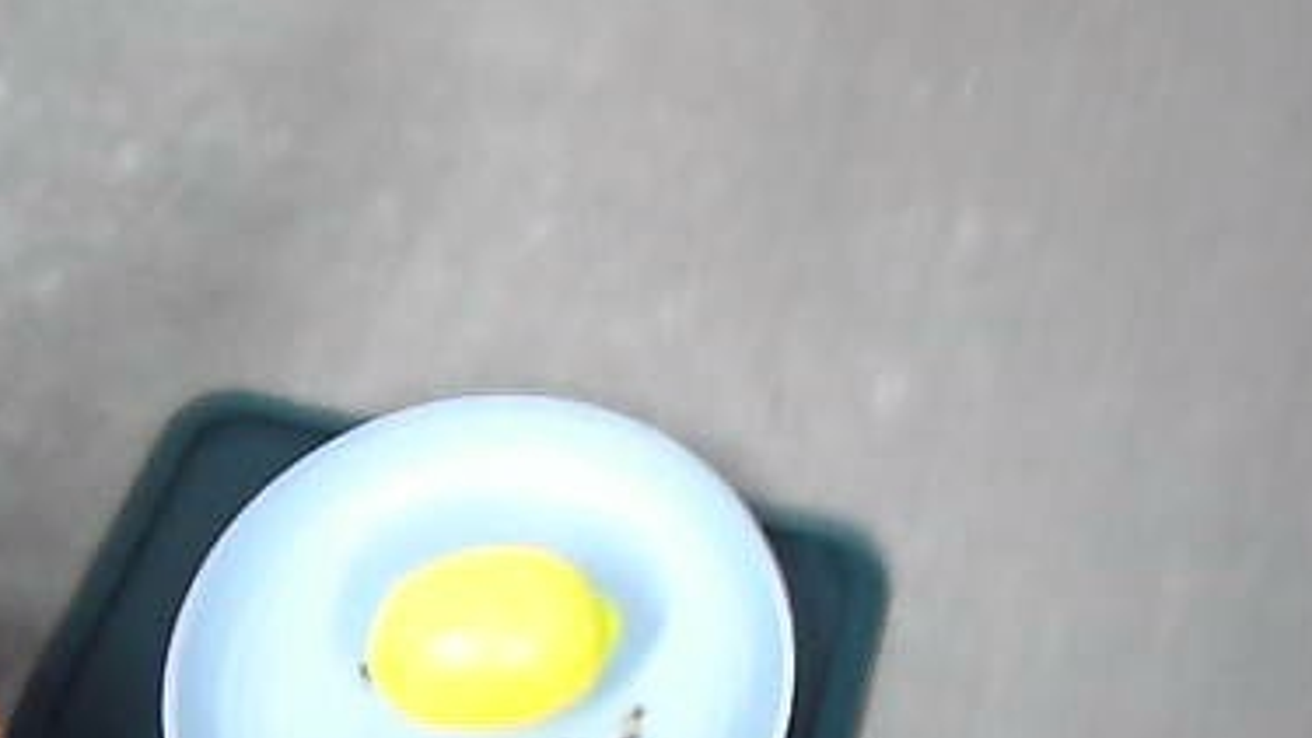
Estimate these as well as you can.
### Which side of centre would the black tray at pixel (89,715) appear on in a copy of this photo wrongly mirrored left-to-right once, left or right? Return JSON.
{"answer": "right"}

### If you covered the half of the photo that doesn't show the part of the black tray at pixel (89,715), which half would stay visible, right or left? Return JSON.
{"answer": "left"}

